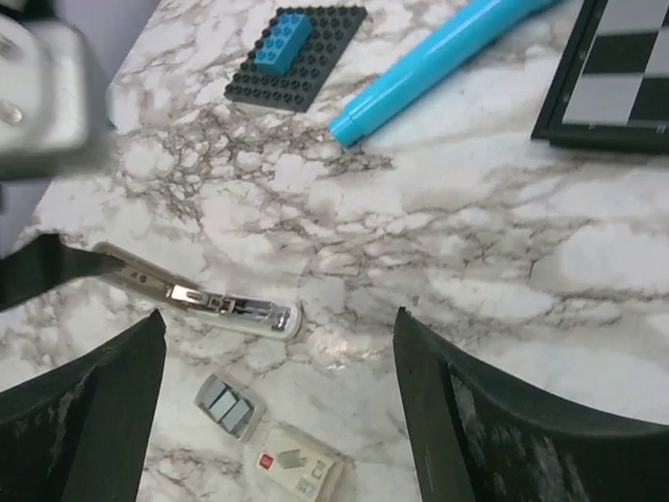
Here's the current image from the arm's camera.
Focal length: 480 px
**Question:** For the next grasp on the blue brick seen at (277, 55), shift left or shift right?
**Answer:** Looks like left.

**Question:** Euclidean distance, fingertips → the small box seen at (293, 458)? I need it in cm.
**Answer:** My estimate: 19.6 cm.

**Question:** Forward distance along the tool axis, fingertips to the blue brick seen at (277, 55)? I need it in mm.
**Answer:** The blue brick seen at (277, 55) is 397 mm ahead.

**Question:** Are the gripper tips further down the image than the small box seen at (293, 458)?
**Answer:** No.

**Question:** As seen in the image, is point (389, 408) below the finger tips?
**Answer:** Yes.

